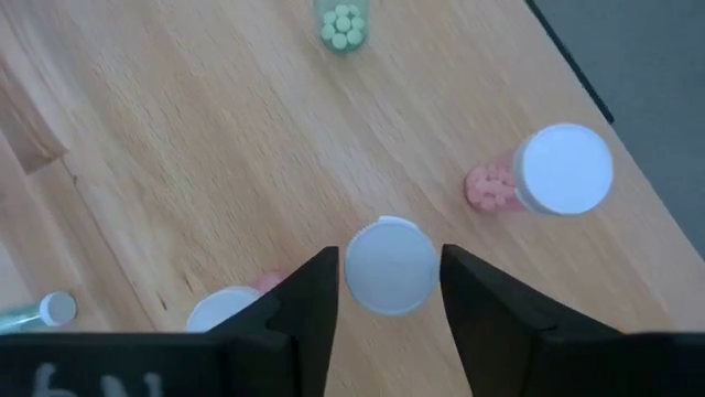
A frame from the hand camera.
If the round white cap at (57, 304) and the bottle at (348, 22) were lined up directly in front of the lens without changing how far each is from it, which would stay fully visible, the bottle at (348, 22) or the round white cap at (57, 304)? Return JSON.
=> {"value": "the bottle"}
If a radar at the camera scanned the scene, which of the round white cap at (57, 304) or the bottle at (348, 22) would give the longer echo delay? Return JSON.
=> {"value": "the round white cap"}
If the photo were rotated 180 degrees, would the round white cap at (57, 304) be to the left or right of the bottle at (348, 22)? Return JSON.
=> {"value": "right"}
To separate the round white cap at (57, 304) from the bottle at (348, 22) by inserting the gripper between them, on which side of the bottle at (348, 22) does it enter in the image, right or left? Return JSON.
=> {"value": "left"}
